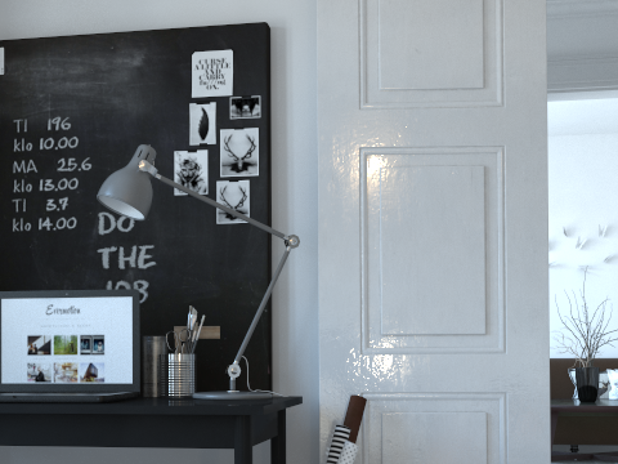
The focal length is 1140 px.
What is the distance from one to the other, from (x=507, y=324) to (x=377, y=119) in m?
0.71

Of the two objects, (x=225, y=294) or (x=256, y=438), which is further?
(x=225, y=294)

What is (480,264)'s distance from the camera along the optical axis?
3376 mm

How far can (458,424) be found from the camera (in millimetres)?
3327

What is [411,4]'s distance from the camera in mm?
3454

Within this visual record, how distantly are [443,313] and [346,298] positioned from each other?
0.28 metres

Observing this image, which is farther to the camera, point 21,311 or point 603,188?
point 603,188

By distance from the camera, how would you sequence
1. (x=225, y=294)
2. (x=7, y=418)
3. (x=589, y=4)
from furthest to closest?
(x=589, y=4) > (x=225, y=294) > (x=7, y=418)

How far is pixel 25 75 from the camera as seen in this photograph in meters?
3.69

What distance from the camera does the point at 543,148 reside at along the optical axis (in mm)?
3415

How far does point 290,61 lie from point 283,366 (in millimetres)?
951

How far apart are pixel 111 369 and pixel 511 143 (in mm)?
1333

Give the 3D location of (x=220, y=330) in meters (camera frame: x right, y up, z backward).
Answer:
(-0.27, -0.30, -3.51)

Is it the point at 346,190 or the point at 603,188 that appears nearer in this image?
the point at 346,190

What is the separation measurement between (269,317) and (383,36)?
2.95 feet

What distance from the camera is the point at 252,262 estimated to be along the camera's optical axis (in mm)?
3520

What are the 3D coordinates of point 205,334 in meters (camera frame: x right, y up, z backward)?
(-0.31, -0.30, -3.38)

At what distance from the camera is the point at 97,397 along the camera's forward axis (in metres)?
2.89

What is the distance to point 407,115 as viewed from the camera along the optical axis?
11.2ft

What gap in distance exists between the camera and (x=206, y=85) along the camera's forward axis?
360cm

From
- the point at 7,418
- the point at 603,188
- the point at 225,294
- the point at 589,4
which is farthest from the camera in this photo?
the point at 603,188

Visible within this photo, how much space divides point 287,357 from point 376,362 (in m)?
0.33

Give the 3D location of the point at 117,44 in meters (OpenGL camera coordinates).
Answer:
(-0.61, 0.59, -3.66)
